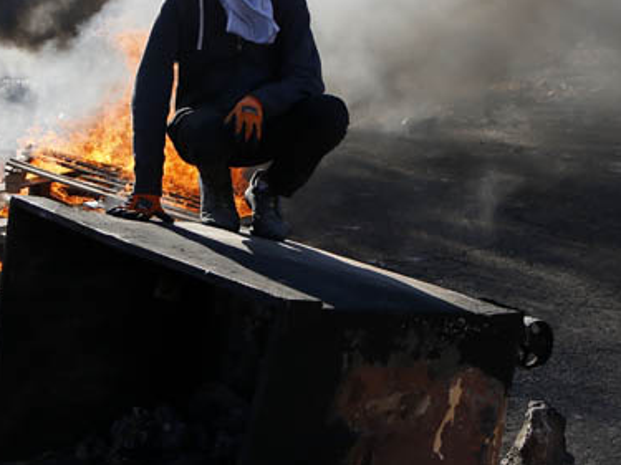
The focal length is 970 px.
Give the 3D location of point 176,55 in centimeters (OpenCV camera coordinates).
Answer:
(-52, -69, 374)

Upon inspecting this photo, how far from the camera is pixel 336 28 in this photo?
1606cm

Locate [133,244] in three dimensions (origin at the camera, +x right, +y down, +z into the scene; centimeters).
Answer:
(-48, 3, 259)

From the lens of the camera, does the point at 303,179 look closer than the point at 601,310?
Yes

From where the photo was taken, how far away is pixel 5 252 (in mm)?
3026

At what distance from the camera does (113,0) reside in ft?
58.4

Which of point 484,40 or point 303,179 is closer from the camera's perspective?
point 303,179

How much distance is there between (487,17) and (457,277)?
11192 mm

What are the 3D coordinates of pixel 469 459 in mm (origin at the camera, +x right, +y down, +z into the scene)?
(449, 650, 2854)

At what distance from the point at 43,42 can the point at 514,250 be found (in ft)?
40.5

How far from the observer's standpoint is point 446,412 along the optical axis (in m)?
2.71

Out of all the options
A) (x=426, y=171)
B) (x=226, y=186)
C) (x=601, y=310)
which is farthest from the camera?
(x=426, y=171)

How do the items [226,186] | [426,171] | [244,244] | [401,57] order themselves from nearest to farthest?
[244,244] < [226,186] < [426,171] < [401,57]

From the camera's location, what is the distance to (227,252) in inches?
109

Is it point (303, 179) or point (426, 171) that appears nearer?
point (303, 179)

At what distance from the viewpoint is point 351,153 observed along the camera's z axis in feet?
37.5

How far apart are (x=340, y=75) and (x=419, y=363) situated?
13.3 m

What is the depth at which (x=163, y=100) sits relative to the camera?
3.63m

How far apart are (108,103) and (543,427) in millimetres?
7935

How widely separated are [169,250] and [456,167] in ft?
27.3

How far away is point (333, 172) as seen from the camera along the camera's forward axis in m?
10.2

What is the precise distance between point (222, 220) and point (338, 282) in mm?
1264

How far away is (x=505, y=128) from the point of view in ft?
45.5
